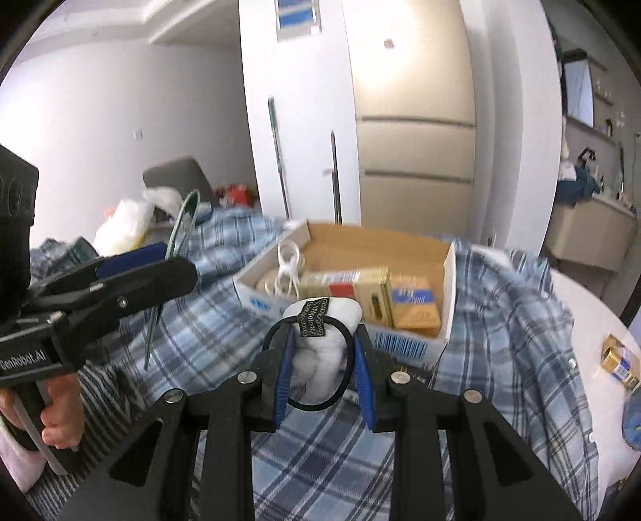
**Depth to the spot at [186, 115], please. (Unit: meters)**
2.223m

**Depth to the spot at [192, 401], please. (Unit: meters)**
0.067m

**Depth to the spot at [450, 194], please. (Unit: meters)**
0.938m

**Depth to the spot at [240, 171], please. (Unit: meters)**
3.283m

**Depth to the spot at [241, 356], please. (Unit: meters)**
0.234m

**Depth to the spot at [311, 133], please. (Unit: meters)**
1.506m

